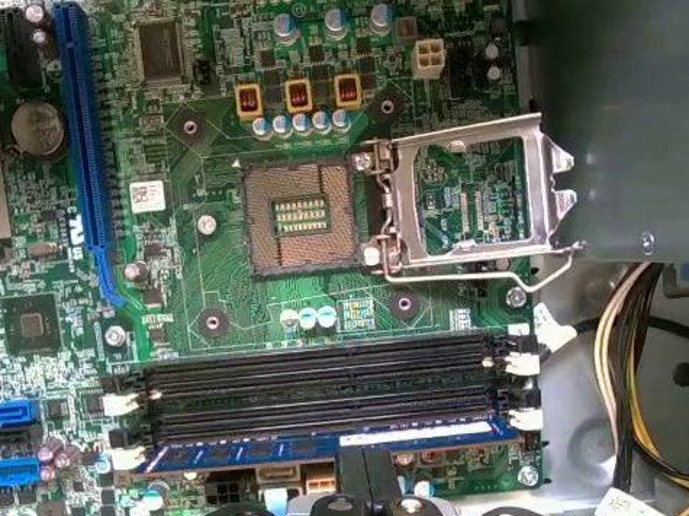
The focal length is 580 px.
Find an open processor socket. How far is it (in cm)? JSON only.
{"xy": [305, 218], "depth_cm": 22.0}
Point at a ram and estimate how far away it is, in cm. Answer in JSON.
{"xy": [232, 454], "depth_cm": 20.8}
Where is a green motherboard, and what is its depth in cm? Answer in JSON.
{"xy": [218, 173], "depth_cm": 21.9}
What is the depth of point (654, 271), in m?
0.207
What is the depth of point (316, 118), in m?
0.209
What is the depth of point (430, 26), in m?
0.213
